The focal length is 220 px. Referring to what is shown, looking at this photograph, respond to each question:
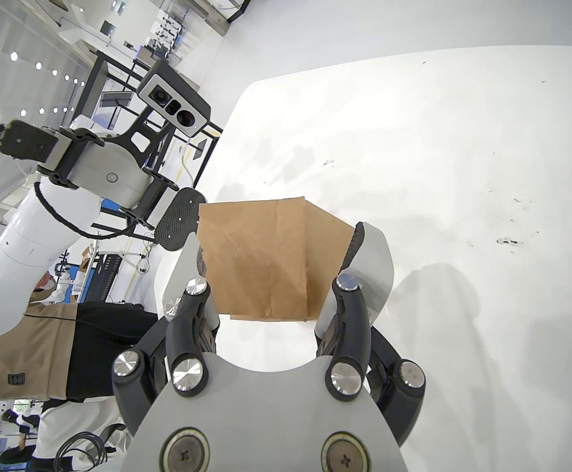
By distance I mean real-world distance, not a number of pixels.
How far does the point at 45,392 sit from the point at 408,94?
111.5cm

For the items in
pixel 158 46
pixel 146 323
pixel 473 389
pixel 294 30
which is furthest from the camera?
pixel 158 46

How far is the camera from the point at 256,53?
2133 millimetres

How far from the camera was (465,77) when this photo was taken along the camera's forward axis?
15.6cm

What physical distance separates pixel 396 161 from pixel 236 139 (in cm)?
35.3

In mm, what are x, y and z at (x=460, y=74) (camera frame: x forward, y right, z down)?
(159, 160, -133)

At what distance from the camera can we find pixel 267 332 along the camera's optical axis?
25.2 cm

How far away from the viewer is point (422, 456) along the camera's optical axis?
0.12 m

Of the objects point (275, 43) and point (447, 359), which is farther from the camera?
point (275, 43)

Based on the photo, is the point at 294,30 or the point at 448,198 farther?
the point at 294,30

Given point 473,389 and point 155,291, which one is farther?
point 155,291

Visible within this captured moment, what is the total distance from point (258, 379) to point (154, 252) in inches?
122.79

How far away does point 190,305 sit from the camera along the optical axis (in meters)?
0.08

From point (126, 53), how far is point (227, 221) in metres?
5.63

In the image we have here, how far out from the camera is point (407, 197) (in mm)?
173

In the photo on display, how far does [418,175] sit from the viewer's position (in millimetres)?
170

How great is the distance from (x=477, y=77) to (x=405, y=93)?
58 millimetres

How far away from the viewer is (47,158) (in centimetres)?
14.1

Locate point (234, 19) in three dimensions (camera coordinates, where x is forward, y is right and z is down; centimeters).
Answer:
(315.7, -55.3, -334.3)

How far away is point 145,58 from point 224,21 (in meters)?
1.37

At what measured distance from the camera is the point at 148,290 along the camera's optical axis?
99.64 inches

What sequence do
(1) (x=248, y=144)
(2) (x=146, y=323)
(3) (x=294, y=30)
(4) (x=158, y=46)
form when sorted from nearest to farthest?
(1) (x=248, y=144)
(2) (x=146, y=323)
(3) (x=294, y=30)
(4) (x=158, y=46)

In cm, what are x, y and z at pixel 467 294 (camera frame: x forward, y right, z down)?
(12.8, 12.7, 4.0)
